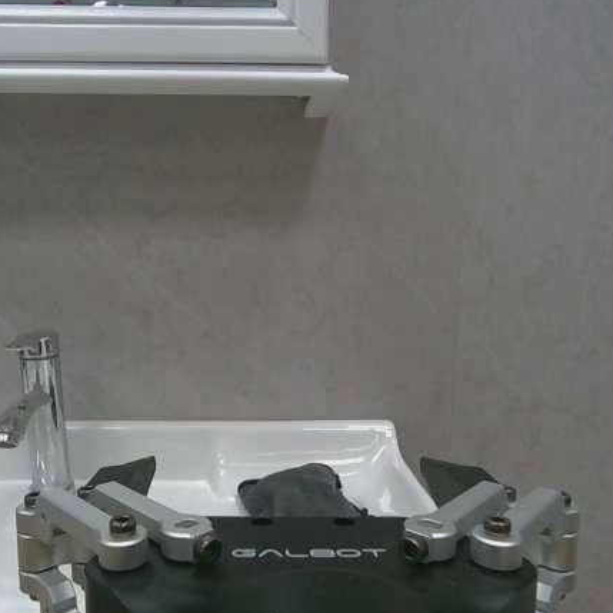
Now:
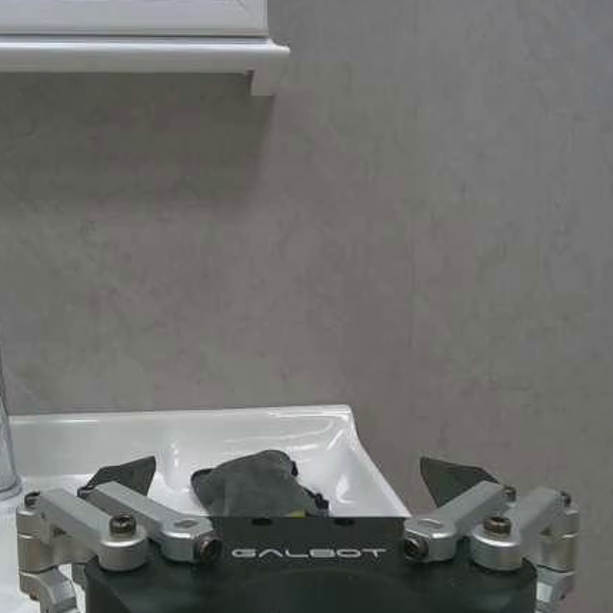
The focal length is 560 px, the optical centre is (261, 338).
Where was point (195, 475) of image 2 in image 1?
[241, 485]
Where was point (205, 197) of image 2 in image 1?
[256, 215]
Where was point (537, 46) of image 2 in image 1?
[590, 70]
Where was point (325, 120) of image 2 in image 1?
[376, 142]
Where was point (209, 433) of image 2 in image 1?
[255, 444]
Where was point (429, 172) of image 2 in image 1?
[477, 193]
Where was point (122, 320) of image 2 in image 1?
[173, 332]
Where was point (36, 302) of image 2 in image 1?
[92, 312]
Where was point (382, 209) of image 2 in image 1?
[429, 229]
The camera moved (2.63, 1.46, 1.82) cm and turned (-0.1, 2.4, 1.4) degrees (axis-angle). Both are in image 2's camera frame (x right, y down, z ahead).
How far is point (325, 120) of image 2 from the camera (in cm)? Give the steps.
Same point in image 1: (376, 142)
Lens distortion: small
With the camera's turn undone = (376, 142) rotated by (0.1, -2.4, -1.4) degrees = (347, 140)
Parallax in x = 347 - 325 = 22 px
Pixels from centre = 347 - 261 = 86 px
Depth = (focal length · move right - pixels from centre · move ahead) / parallax = (560 · 2.63 - 86 · 1.82) / 22 = (1472.8 - 156.52) / 22 = 1316.28 / 22 = 59.8 cm
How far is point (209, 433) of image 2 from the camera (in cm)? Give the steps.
Same point in image 1: (255, 444)
Lens distortion: small
With the camera's turn undone = (255, 444) rotated by (0.1, -2.4, -1.4) degrees = (234, 444)
Parallax in x = 234 - 209 = 25 px
Pixels from centre = 234 - 261 = -27 px
Depth = (focal length · move right - pixels from centre · move ahead) / parallax = (560 · 2.63 - (-27) · 1.82) / 25 = (1472.8 - (-49.14)) / 25 = 1521.94 / 25 = 60.9 cm
